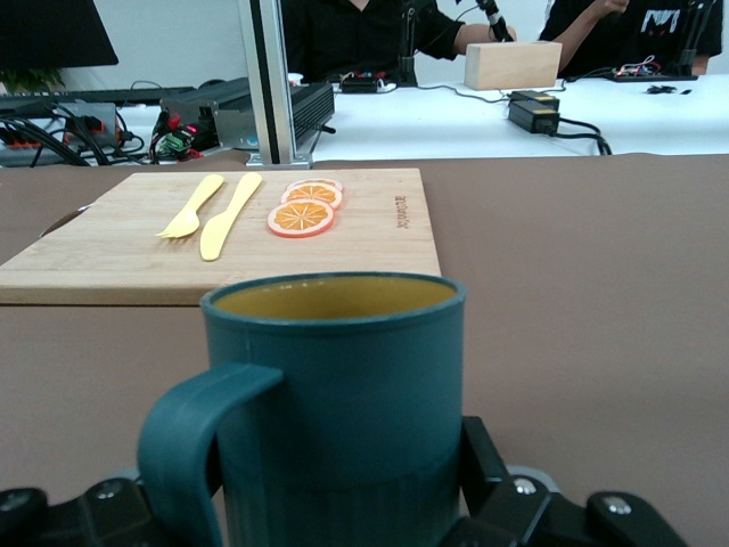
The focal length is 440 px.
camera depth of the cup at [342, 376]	9.8 cm
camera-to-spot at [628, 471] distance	19.0 cm
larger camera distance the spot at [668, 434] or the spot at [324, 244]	the spot at [324, 244]
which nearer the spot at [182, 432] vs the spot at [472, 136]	the spot at [182, 432]
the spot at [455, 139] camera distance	68.8 cm
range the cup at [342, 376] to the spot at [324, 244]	25.3 cm
